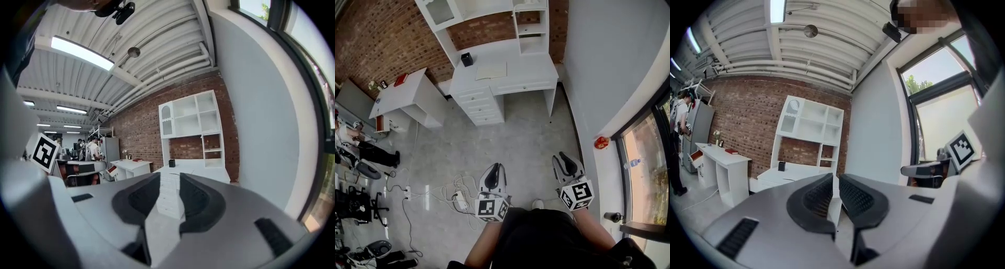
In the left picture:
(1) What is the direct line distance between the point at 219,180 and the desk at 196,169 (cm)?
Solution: Somewhere around 41.9 cm.
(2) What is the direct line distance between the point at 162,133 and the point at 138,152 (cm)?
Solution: Somewhere around 123.0 cm.
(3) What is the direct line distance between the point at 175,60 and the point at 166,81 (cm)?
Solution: Somewhere around 51.2 cm.
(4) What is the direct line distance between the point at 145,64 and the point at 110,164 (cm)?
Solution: Somewhere around 310.3 cm.
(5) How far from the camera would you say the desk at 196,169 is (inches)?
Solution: 42.4 in.
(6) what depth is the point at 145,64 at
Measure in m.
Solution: The point at 145,64 sits about 1.425 m away.
